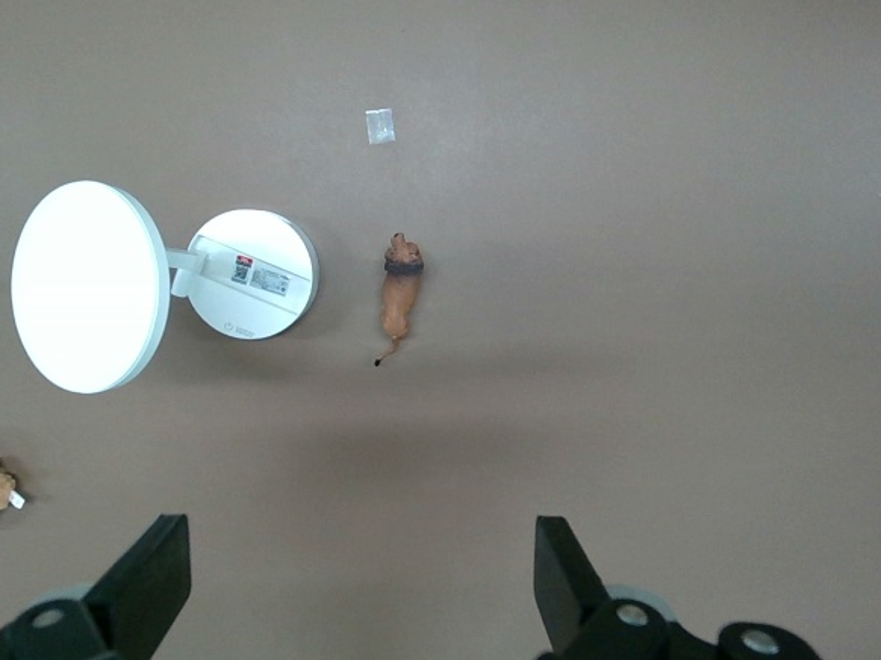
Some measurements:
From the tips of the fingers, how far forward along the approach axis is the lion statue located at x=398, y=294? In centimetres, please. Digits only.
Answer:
34.5
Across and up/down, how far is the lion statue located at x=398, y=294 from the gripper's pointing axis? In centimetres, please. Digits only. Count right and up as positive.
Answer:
[0.8, 4.4]
